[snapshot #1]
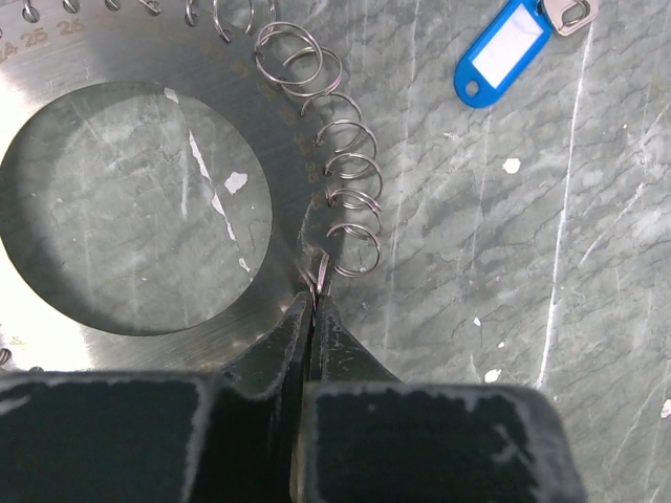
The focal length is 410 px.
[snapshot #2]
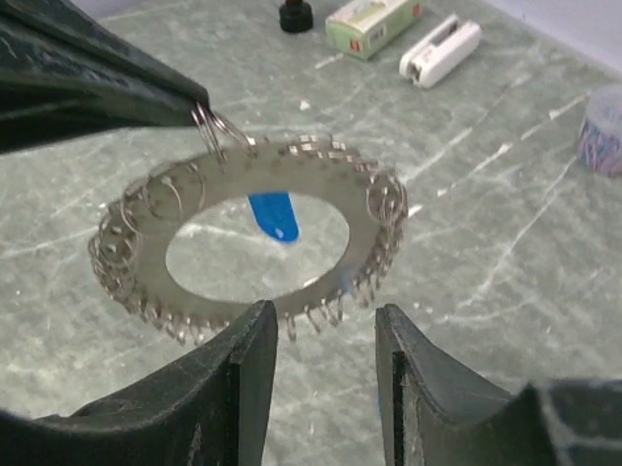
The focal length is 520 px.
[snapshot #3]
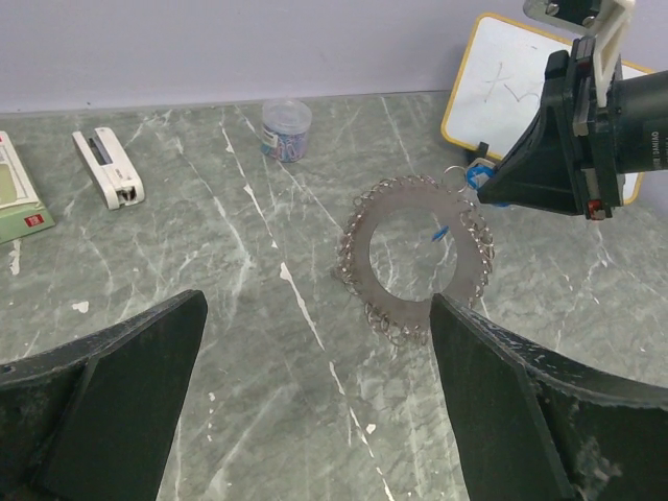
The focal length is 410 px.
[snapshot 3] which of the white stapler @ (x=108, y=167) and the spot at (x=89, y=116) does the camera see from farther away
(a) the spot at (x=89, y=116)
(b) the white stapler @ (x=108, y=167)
a
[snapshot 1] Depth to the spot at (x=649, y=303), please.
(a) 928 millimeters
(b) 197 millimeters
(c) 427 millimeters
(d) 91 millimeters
b
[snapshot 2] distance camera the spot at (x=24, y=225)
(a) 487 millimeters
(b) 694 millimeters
a
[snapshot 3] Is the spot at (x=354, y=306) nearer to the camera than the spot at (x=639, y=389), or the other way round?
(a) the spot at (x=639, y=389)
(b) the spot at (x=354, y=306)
a
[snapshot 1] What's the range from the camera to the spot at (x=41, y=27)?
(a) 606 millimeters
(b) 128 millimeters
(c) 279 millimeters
b
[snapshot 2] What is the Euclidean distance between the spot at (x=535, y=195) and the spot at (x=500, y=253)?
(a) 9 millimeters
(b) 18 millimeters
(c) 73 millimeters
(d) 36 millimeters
c
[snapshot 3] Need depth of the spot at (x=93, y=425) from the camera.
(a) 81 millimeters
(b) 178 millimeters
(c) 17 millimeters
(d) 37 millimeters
a
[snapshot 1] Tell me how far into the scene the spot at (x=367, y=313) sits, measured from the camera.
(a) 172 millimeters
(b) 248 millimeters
a
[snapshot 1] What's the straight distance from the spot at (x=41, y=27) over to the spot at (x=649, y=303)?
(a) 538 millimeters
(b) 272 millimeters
b
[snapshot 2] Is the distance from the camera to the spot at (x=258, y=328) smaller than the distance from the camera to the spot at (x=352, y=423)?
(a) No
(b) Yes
b
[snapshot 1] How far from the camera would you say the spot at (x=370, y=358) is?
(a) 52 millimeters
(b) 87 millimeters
b
